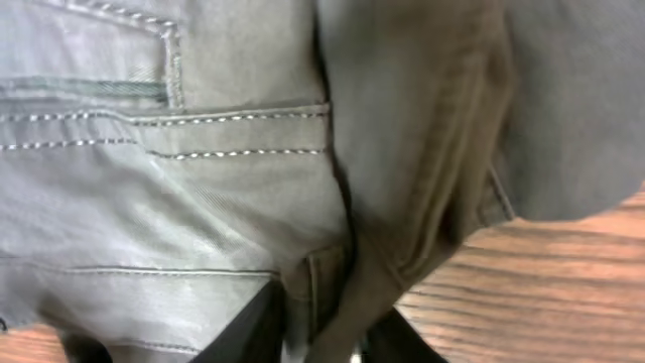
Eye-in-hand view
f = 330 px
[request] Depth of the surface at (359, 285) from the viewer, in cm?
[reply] 9.2 centimetres
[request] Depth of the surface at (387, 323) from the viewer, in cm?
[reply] 6.7 centimetres
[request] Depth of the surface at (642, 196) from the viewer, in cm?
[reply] 10.4 centimetres
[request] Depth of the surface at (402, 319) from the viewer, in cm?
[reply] 6.9 centimetres
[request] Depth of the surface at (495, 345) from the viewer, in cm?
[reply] 13.1 centimetres
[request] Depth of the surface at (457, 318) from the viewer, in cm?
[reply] 13.1 centimetres
